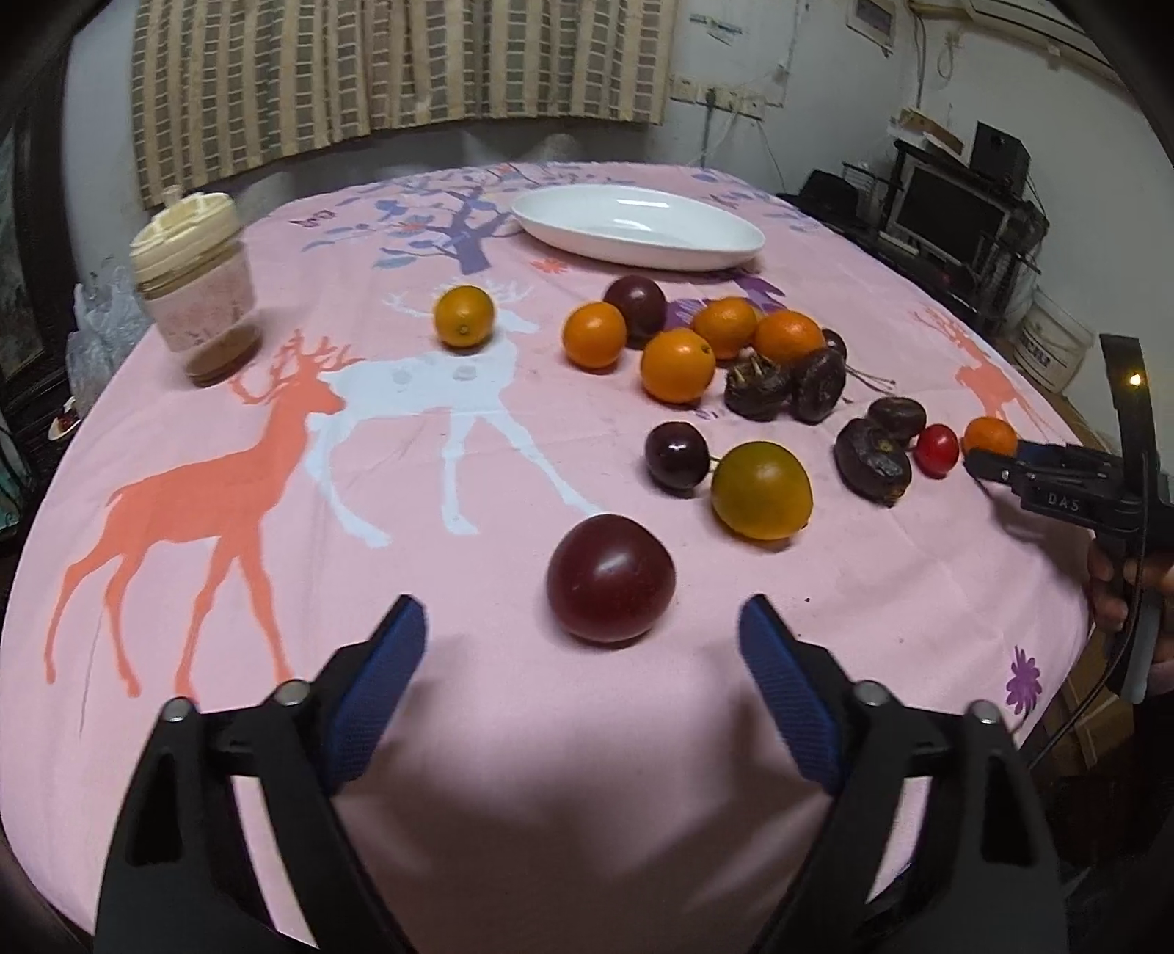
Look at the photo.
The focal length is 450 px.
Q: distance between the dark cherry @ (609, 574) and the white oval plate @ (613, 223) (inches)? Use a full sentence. Measured in 3D, the distance from the dark cherry @ (609, 574) to the white oval plate @ (613, 223) is 17.3 inches.
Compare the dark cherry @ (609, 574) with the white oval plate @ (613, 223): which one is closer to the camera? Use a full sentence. Between the dark cherry @ (609, 574) and the white oval plate @ (613, 223), the one more in the foreground is the dark cherry.
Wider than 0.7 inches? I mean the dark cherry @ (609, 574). Yes
